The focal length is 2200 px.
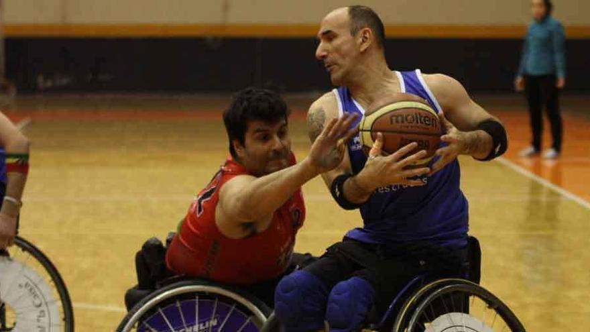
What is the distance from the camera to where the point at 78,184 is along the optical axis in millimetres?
19031

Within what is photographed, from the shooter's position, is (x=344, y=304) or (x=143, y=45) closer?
(x=344, y=304)

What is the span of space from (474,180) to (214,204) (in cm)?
1243

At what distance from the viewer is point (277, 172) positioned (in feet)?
22.4

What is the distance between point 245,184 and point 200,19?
94.9ft

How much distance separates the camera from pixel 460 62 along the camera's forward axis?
35.7 metres

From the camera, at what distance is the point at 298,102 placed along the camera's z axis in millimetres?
34406

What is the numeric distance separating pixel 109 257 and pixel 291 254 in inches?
221

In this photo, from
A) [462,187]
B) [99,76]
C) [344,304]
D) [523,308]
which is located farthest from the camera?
[99,76]

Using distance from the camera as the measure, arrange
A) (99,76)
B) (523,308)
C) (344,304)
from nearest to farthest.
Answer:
(344,304) → (523,308) → (99,76)

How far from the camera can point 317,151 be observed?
653 centimetres

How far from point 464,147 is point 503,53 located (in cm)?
2899

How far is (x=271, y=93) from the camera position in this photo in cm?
756

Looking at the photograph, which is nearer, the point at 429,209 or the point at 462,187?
the point at 429,209

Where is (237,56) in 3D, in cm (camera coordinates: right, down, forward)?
(-94, -177, 3566)

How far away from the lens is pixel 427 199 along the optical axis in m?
7.46

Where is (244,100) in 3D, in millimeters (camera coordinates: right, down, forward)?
(-172, -223, 7480)

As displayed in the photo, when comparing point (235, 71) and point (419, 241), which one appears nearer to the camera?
point (419, 241)

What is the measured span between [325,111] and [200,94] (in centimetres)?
2882

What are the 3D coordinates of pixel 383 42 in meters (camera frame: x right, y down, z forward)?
(0.32, -0.45, 7.94)

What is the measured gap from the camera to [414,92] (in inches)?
300

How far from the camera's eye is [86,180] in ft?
63.9

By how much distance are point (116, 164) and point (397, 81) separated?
13768 millimetres
